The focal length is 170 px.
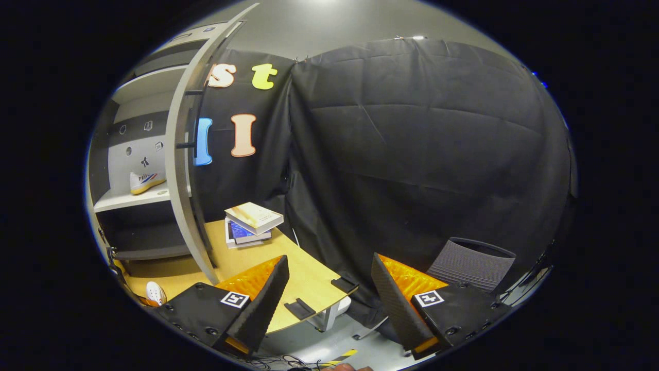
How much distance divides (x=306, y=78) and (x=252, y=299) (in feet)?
3.871

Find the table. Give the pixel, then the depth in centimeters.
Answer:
[309, 278], 49.1 centimeters

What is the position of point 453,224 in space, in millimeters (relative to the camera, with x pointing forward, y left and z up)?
(553, -553, -181)

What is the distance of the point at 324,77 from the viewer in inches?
29.29

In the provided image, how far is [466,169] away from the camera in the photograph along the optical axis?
18.71 inches

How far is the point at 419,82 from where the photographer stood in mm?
479

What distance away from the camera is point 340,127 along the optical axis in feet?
2.484

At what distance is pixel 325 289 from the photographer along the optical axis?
0.448 m

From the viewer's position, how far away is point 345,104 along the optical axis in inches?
28.07

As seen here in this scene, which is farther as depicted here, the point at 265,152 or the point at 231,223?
the point at 265,152

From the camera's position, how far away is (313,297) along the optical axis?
0.404 metres

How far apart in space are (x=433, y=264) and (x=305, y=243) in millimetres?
858

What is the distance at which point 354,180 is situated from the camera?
2.615 feet

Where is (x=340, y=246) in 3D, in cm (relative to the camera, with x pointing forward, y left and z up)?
(97.8, -6.7, -41.9)

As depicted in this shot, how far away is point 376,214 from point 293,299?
577mm

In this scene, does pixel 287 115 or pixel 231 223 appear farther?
pixel 287 115

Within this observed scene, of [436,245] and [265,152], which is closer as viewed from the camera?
[436,245]

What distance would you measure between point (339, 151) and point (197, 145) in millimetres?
753
